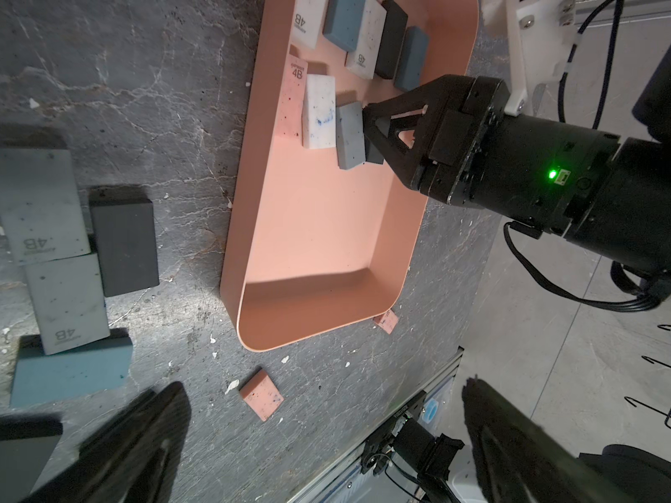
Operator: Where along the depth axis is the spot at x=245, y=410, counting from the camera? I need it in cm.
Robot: Looks like 25 centimeters.
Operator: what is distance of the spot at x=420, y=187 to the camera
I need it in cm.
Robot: The depth is 18 centimeters.
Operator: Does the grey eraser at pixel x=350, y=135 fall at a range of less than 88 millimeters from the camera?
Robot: No.
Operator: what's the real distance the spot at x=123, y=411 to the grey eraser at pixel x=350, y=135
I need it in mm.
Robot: Straight line: 228 millimeters.
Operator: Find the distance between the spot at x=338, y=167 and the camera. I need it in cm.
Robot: Roughly 23 centimeters from the viewpoint.
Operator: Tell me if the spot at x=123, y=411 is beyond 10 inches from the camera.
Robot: No.
